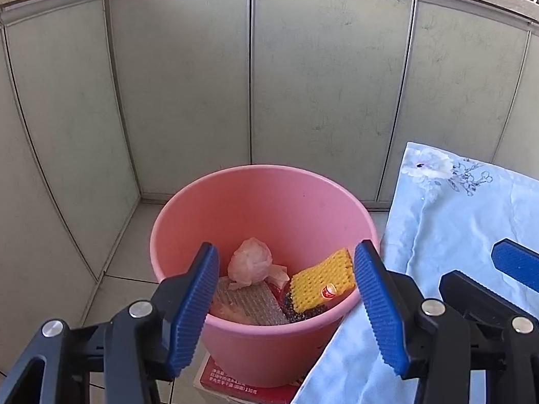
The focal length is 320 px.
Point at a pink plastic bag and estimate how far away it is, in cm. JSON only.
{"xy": [252, 264], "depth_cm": 40.2}
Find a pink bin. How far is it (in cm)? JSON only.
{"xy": [300, 213], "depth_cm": 40.8}
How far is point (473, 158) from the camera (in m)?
0.906
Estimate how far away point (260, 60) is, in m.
0.748
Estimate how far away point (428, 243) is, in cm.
30.6
